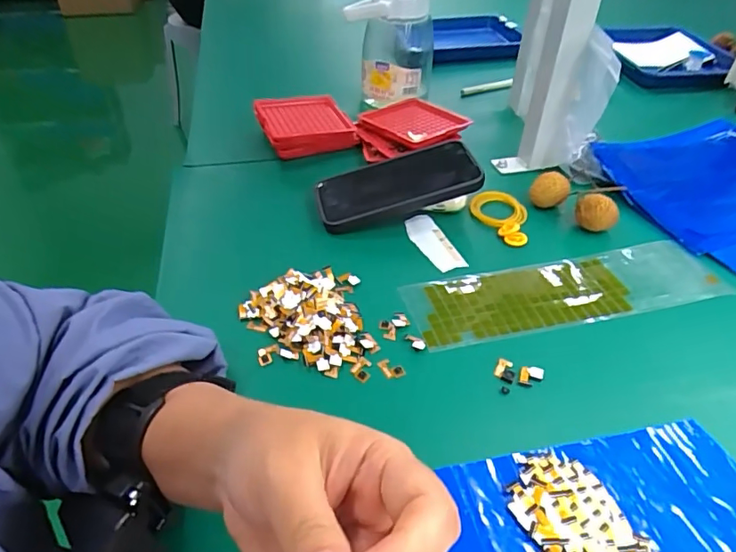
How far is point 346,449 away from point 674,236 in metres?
0.45

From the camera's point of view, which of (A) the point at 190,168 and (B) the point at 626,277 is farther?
(A) the point at 190,168

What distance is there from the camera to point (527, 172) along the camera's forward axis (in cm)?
57.9

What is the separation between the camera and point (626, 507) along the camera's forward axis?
31.0 centimetres

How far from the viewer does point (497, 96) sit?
0.73 m

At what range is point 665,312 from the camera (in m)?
0.43

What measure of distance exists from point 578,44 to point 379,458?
47.8cm

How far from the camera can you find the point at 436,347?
0.40 metres

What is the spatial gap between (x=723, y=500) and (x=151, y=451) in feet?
1.07

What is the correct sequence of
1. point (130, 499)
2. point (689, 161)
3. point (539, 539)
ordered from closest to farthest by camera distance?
point (130, 499), point (539, 539), point (689, 161)

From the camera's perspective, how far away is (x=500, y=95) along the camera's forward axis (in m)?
0.73

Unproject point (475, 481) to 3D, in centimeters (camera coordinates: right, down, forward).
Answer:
(6.4, 12.4, 31.6)

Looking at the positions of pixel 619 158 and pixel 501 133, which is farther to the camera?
pixel 501 133

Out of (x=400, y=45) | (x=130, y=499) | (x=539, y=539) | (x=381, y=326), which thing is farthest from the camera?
(x=400, y=45)

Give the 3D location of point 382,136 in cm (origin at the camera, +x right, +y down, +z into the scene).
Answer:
(1.5, -16.0, 59.1)

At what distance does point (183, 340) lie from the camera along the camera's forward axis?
11.53 inches

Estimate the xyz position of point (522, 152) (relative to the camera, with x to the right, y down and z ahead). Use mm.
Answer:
(173, -139, 594)

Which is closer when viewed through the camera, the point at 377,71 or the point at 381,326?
the point at 381,326

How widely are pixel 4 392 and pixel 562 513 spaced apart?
1.017 ft

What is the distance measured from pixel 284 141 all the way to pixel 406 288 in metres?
0.24

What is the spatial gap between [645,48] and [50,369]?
3.345ft

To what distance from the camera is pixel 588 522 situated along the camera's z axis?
0.30 meters

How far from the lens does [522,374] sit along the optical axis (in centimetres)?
37.5
